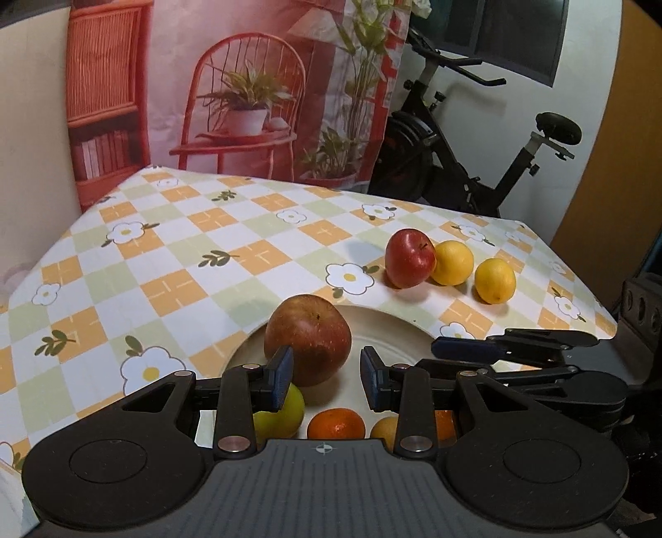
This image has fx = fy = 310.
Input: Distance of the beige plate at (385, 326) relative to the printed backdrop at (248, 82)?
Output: 0.817 metres
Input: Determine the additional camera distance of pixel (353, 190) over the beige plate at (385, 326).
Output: 1.123 metres
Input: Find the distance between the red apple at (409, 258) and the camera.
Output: 0.314 metres
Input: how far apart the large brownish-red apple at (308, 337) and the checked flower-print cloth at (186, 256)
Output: 0.207 metres
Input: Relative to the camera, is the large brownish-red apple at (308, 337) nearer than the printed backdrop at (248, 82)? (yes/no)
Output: Yes
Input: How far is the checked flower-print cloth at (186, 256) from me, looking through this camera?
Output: 0.327 metres
